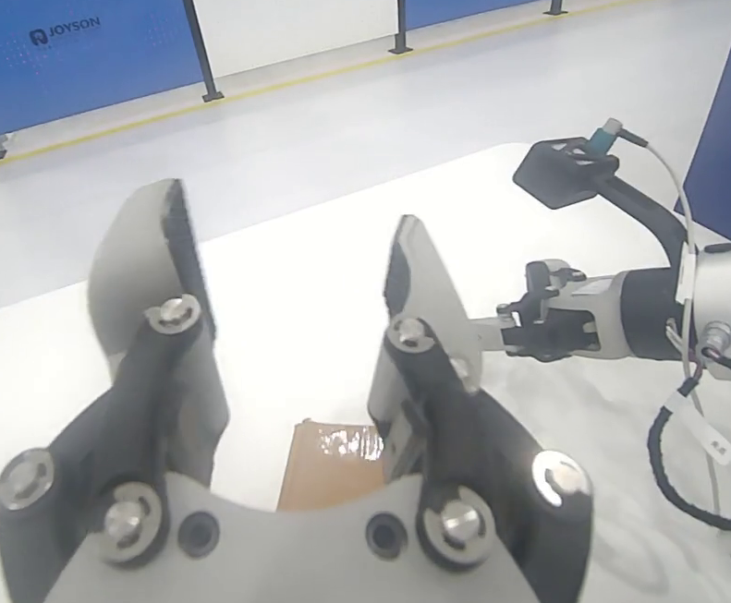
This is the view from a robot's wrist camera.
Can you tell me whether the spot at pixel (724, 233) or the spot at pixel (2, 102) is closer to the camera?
the spot at pixel (724, 233)

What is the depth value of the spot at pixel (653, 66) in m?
2.7 m

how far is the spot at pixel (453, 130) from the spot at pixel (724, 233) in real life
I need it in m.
1.9 m

